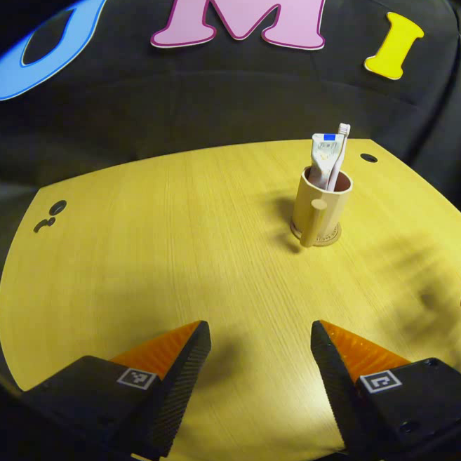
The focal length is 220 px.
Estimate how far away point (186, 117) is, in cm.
42.8
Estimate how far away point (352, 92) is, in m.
0.478
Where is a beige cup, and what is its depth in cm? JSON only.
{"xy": [313, 220], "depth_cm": 29.9}
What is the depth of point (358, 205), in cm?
44.6
